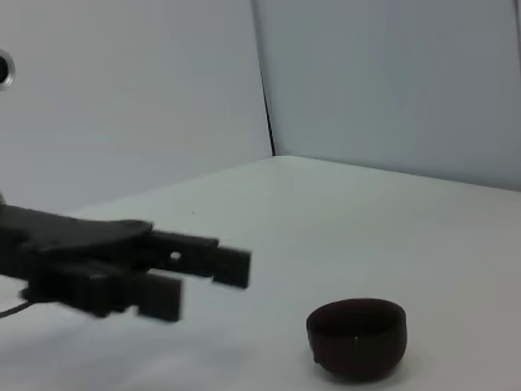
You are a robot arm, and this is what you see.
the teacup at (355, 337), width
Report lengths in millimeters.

53 mm

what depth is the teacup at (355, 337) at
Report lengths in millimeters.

405 mm

